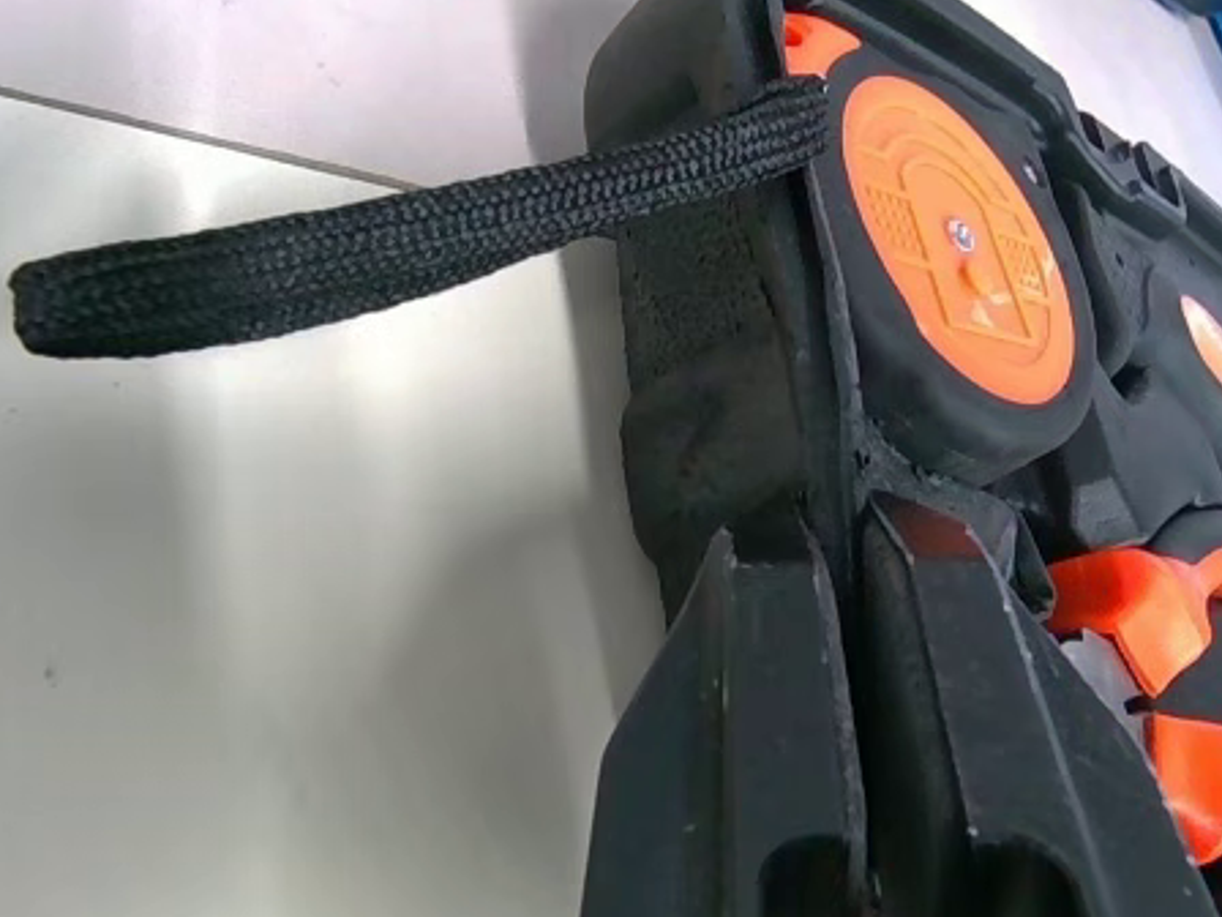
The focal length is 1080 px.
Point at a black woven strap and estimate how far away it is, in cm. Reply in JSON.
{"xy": [364, 249], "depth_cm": 7.7}
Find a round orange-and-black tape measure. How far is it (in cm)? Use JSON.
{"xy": [958, 249], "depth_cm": 13.0}
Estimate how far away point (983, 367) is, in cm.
12.4
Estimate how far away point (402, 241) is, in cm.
7.9
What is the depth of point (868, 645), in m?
0.084
